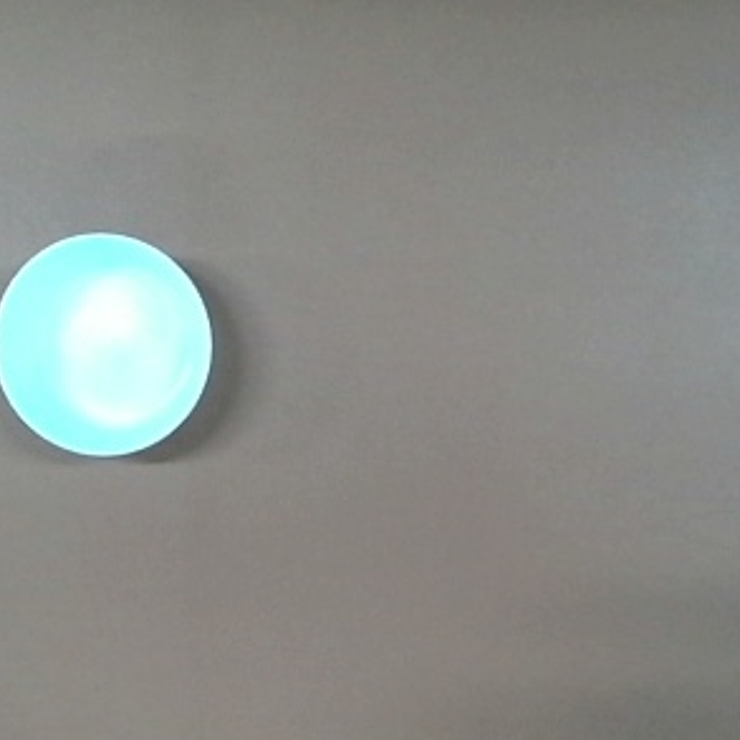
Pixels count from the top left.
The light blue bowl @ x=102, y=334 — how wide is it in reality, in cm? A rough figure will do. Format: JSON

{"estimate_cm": 12}

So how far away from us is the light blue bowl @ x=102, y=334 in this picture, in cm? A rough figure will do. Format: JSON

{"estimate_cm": 56}

